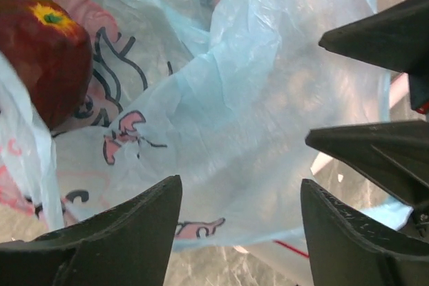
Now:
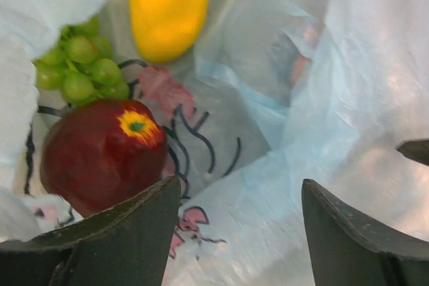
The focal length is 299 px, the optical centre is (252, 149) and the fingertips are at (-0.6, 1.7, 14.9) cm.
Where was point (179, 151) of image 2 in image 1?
[107, 75]
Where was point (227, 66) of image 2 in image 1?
out of view
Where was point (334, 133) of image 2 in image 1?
[258, 37]
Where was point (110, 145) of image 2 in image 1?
[23, 32]
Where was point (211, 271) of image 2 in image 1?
[154, 170]
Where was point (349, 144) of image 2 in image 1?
[274, 50]
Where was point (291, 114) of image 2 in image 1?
[214, 18]
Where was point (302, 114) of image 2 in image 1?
[224, 18]
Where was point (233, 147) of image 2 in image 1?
[165, 72]
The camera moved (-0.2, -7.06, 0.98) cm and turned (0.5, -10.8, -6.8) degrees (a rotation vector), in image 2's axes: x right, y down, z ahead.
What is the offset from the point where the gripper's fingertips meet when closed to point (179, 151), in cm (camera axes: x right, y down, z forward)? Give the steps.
In image 1: (107, 75)
Lens distortion: small
Without the rotation = (107, 75) rotated by (-0.5, 10.8, 6.8) degrees = (180, 70)
Shift in y = 70 - 151 = -81 px
Pixels from centre = 70 - 149 = -79 px
Depth = (focal length * move down - pixels from centre * move ahead) / shift = (299 * (-7.06) - (-79) * 0.98) / (-81) = (-2110.94 - (-77.42)) / (-81) = -2033.52 / (-81) = 25.1 cm
Right of the camera = (x - centre x) * depth / focal length = (179 - 252) * 25.1 / 299 = -6.1 cm
Down from the camera = (y - centre y) * depth / focal length = (151 - 149) * 25.1 / 299 = 0.2 cm
From the fingertips = (right, down, depth) - fingertips = (-6.1, 0.2, 25.1) - (-0.6, 1.7, 14.9) = (-5.5, -1.5, 10.2) cm
Between the fingers? no
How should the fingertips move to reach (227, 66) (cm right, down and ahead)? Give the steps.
In image 1: out of view, so can't triangulate
Depth ~ 24.2 cm
Right of the camera = (x - centre x) * depth / focal length = (227 - 252) * 24.2 / 299 = -2.0 cm
Down from the camera = (y - centre y) * depth / focal length = (66 - 149) * 24.2 / 299 = -6.7 cm
From the fingertips = (right, down, depth) - fingertips = (-2.0, -6.7, 24.2) - (-0.6, 1.7, 14.9) = (-1.4, -8.4, 9.3) cm
Between the fingers? no
